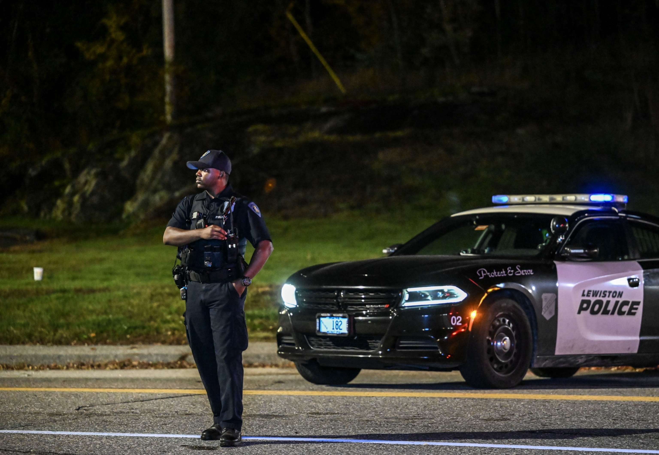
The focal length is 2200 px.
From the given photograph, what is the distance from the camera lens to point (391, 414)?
50.3 feet

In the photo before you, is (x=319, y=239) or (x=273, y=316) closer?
(x=273, y=316)

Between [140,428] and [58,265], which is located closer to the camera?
[140,428]

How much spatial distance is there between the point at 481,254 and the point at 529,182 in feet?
138

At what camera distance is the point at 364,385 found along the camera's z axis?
1912 cm

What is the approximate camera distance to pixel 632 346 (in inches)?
743

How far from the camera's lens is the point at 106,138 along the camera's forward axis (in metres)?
78.5

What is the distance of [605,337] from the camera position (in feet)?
60.8

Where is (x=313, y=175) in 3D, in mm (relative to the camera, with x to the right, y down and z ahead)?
(-474, -1496, 63594)

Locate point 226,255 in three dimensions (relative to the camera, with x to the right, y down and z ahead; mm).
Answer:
(-596, 164, 12781)

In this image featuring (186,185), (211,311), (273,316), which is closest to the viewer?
(211,311)

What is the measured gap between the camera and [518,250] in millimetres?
18937

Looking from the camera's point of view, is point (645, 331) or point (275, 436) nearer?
point (275, 436)

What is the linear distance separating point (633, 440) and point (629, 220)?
23.0 ft

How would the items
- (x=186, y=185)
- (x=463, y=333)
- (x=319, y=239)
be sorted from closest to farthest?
(x=463, y=333) → (x=319, y=239) → (x=186, y=185)

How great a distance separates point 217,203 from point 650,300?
7076mm

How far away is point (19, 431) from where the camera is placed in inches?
547

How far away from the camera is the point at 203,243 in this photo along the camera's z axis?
42.1ft

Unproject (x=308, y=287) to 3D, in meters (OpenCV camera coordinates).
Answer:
(-0.17, 0.49, 17.83)

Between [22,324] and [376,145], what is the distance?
40.8m

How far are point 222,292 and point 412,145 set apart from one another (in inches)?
2092

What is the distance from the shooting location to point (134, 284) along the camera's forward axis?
113 feet

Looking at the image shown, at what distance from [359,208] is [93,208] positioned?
1288 cm
